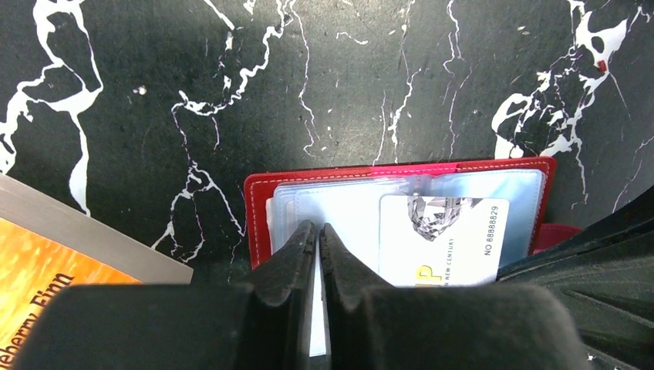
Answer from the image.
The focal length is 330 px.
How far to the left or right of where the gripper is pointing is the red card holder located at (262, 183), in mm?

Left 24 mm.

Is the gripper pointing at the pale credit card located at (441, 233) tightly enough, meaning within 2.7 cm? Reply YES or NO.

NO.

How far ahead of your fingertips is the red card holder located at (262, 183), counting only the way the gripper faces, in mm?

16 mm.

